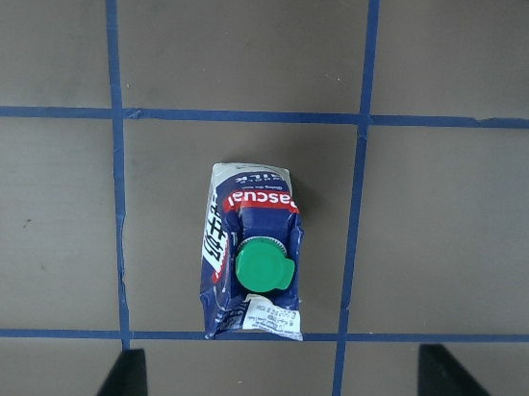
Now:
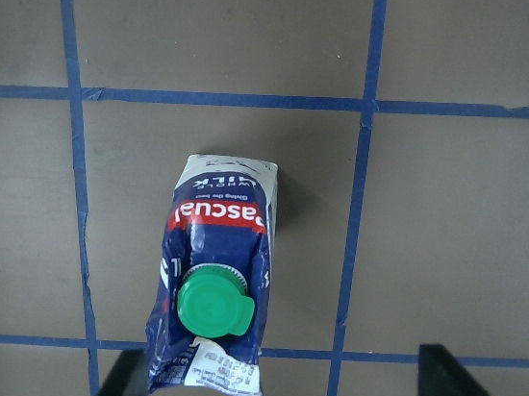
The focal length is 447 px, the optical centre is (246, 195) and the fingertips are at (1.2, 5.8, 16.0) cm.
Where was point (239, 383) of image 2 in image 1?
[284, 325]
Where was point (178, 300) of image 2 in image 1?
[236, 263]
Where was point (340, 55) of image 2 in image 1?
[340, 78]
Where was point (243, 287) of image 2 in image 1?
[285, 254]
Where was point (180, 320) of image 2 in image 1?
[238, 279]
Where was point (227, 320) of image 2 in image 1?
[274, 278]
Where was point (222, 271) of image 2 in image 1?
[268, 241]
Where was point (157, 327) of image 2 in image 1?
[212, 292]
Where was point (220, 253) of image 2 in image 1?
[266, 228]
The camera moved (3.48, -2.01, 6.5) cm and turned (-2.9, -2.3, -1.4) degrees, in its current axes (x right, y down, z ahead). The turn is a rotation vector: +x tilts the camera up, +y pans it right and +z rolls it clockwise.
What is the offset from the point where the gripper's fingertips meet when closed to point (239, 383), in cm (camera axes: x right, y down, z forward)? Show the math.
Match in image 1: (284, 325)
Lens distortion: small
Corrected for the turn = (284, 325) rotated by (2.9, 2.3, 1.4) degrees = (299, 302)
Parallax in y = 302 − 383 = -81 px
Pixels from centre = 302 − 195 = 107 px
Depth = (focal length × move down − pixels from centre × move ahead) ÷ parallax = (447 × (-2.01) − 107 × 6.5) ÷ (-81) = (-898.47 − 695.5) ÷ (-81) = -1593.97 ÷ (-81) = 19.7 cm
Right of the camera = (x − centre x) × depth ÷ focal length = (239 − 246) × 19.7 ÷ 447 = -0.3 cm
Down from the camera = (y − centre y) × depth ÷ focal length = (383 − 195) × 19.7 ÷ 447 = 8.3 cm
Offset = (right, down, depth) − fingertips = (-0.3, 8.3, 19.7) − (1.2, 5.8, 16.0) = (-1.5, 2.5, 3.7) cm
Would closing now pinch that exact spot? no
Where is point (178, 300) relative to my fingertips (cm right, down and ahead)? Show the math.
Match in image 1: (236, 263)
Lens distortion: small
Corrected for the turn = (236, 263) rotated by (2.9, 2.3, 1.4) degrees = (253, 240)
Parallax in x = 253 − 178 = 75 px
Pixels from centre = 253 − 246 = 7 px
Depth = (focal length × move right − pixels from centre × move ahead) ÷ parallax = (447 × 3.48 − 7 × 6.5) ÷ 75 = (1555.56 − 45.5) ÷ 75 = 1510.06 ÷ 75 = 20.1 cm
Right of the camera = (x − centre x) × depth ÷ focal length = (178 − 246) × 20.1 ÷ 447 = -3.1 cm
Down from the camera = (y − centre y) × depth ÷ focal length = (300 − 195) × 20.1 ÷ 447 = 4.7 cm
Offset = (right, down, depth) − fingertips = (-3.1, 4.7, 20.1) − (1.2, 5.8, 16.0) = (-4.3, -1.1, 4.1) cm
Would closing now pinch that exact spot? no
